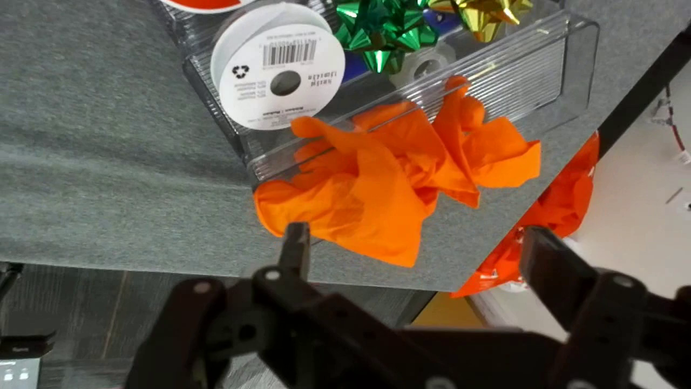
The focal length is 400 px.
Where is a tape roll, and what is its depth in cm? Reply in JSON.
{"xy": [279, 82], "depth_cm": 23.8}
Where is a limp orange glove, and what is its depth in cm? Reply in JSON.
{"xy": [378, 169], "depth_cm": 22.8}
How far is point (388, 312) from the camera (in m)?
1.936
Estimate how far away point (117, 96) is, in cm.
28.7
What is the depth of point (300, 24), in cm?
21.0
